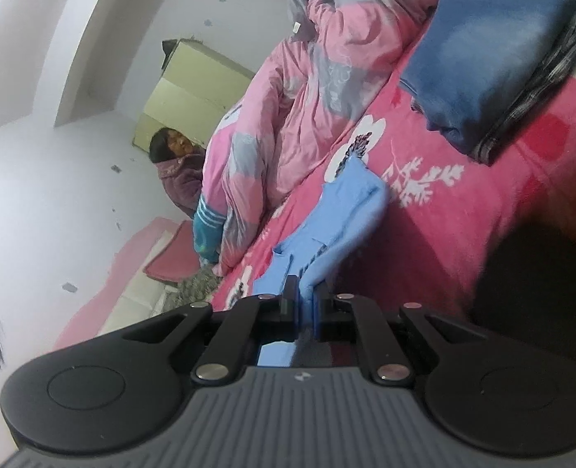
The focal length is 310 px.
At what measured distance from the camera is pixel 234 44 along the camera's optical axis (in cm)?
243.8

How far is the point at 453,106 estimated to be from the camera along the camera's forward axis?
9.48 inches

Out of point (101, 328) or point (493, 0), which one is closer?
point (493, 0)

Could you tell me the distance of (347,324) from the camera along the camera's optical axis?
0.304ft

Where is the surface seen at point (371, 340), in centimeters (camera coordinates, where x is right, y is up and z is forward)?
(2.1, -2.7, 7.2)

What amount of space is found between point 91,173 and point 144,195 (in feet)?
1.614

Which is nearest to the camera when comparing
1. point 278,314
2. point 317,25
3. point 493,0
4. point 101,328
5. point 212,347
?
point 212,347

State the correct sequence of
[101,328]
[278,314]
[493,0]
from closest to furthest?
[278,314], [493,0], [101,328]

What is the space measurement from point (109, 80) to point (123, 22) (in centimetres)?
68.2

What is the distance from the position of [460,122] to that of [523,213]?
0.335ft

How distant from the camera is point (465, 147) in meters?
0.255

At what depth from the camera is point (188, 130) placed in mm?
2498

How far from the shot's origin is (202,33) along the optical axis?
2.403m

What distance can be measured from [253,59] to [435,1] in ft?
7.584

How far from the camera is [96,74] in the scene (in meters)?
2.604

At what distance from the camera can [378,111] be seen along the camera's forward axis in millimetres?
639

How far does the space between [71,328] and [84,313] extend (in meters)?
0.116

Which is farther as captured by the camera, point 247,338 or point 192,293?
point 192,293

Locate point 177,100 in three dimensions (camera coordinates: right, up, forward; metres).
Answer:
(-0.973, 1.136, 2.360)

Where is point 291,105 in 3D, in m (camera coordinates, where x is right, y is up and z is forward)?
(0.008, 0.461, 1.038)

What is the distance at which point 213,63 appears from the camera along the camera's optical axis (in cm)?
219.0

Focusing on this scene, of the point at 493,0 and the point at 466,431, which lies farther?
the point at 493,0

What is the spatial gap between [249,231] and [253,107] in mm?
448
